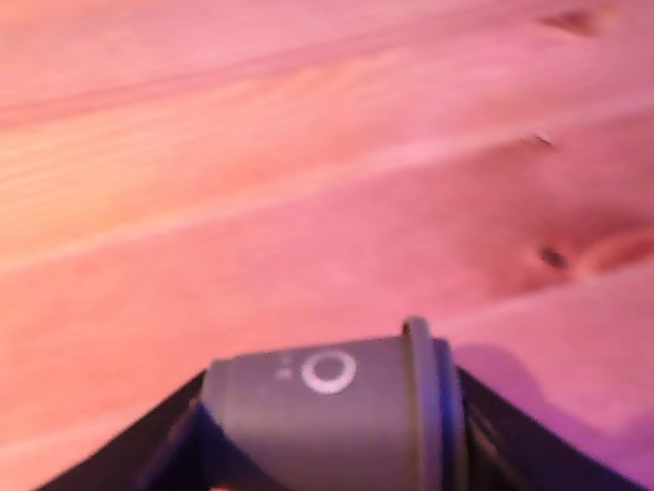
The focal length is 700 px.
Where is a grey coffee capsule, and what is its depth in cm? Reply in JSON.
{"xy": [327, 418], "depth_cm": 10.7}
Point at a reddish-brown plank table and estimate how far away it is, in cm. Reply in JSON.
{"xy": [264, 135], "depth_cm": 20.2}
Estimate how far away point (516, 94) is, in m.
0.21
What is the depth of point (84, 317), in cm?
16.7
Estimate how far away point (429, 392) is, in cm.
10.4
